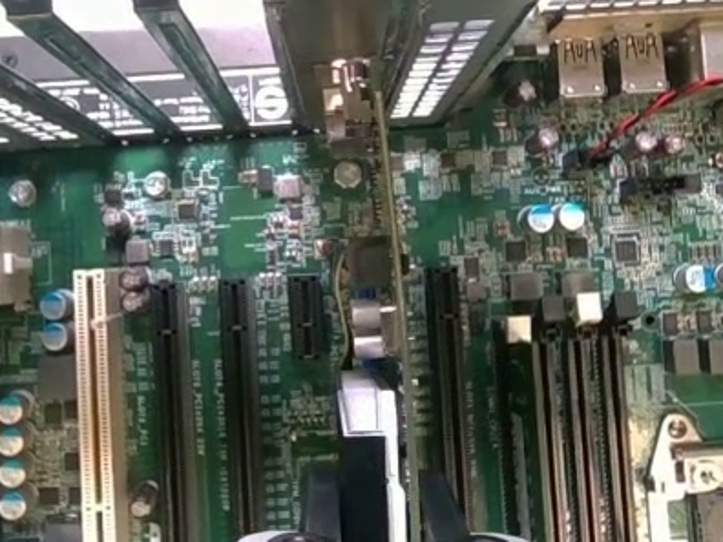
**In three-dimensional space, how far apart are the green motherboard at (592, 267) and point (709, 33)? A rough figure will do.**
About 3 in

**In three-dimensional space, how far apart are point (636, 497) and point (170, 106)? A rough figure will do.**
About 7 in

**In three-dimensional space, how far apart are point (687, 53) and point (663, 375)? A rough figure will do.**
About 4 in

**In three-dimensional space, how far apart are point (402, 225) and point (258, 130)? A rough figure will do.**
About 2 in

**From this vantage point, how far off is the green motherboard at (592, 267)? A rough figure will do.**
About 9 in

